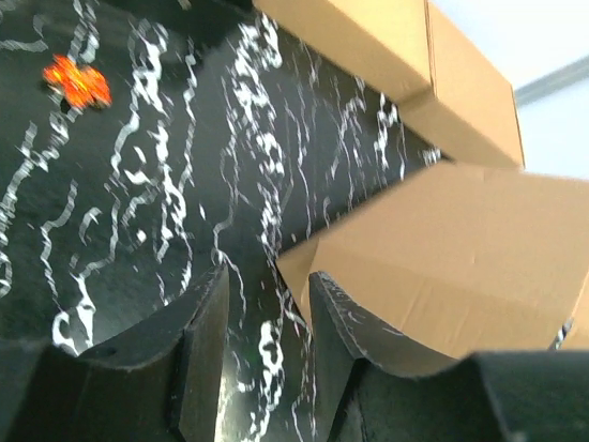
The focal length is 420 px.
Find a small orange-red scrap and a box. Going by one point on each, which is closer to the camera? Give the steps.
Small orange-red scrap: at (84, 86), depth ≈ 31.8 cm
Box: at (366, 16), depth ≈ 49.4 cm
Comparison: 31.8 < 49.4
Closer to the camera: small orange-red scrap
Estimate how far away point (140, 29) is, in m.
0.368
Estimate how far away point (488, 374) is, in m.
0.038
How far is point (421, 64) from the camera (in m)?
0.553
